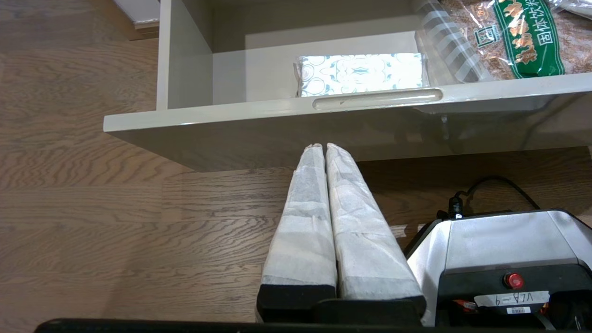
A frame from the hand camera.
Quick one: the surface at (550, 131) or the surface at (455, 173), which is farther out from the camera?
the surface at (455, 173)
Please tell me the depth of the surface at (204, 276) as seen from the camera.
34.1 inches
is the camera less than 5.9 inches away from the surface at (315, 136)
no
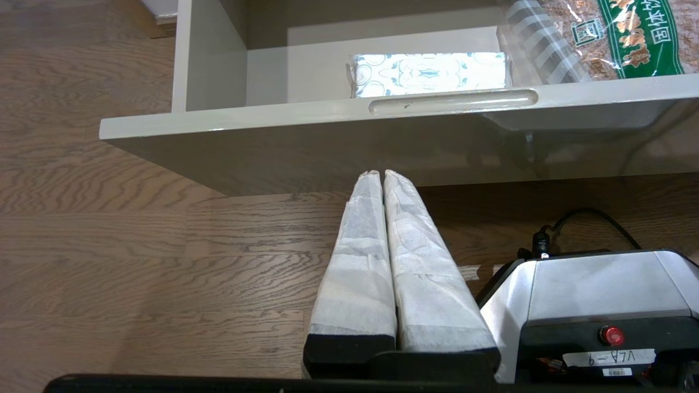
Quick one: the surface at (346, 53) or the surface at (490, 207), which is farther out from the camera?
the surface at (490, 207)
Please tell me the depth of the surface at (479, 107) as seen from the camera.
10.4 inches
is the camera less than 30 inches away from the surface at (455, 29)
yes
